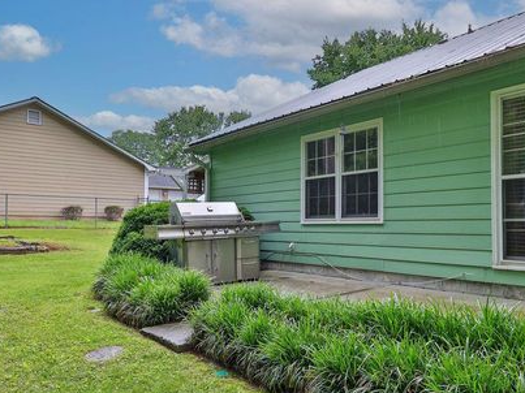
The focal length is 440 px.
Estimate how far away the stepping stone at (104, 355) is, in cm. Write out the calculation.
Edge pixels: (86, 359), (123, 348)
Real size: about 31.6 cm
Apparent size = sqrt((123 - 86)^2 + (359 - 348)^2) = 39 px
Depth = focal length * real size / apparent size = 440 * 31.6 / 39 = 356.5 cm
